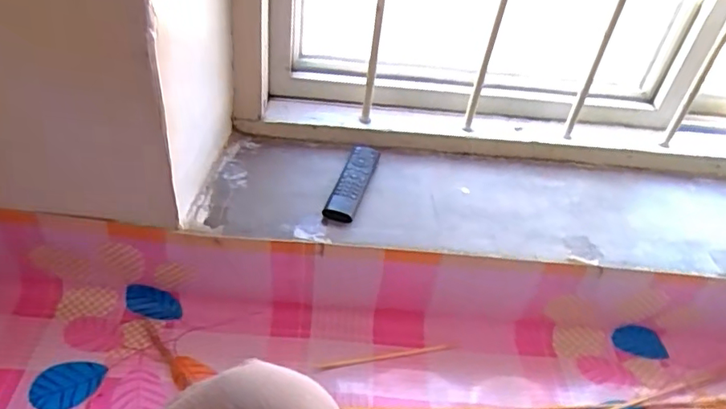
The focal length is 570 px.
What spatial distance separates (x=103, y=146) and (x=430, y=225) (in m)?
0.440

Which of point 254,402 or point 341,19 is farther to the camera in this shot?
point 341,19

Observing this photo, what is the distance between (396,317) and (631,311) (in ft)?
1.090

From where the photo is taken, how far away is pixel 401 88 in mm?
946

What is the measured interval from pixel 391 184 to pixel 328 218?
0.402ft

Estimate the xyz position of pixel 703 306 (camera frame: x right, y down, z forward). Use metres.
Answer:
(0.463, 0.138, 0.789)

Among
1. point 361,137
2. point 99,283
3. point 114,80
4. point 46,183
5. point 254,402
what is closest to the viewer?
point 254,402

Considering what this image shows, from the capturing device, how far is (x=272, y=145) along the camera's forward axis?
0.908 m

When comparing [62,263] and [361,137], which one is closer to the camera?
[62,263]

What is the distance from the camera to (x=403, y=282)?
2.607ft

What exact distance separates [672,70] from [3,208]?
0.989 meters

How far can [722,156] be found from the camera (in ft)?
2.993

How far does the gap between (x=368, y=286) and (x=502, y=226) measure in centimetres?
20.8

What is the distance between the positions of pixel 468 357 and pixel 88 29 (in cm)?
65.7

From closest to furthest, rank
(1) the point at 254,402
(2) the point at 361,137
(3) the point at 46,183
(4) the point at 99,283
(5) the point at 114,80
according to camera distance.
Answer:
(1) the point at 254,402
(5) the point at 114,80
(3) the point at 46,183
(4) the point at 99,283
(2) the point at 361,137

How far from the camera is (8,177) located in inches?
28.85

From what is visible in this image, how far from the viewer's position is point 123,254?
785mm

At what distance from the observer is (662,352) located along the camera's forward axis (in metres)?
0.816

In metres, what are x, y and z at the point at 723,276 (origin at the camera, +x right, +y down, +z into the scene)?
(0.475, 0.094, 0.762)

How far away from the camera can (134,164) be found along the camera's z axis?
718 millimetres

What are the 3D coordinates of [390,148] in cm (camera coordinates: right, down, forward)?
(4.4, -9.1, 91.3)

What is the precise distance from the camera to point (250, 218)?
0.794 metres

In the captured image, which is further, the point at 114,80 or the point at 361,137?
the point at 361,137
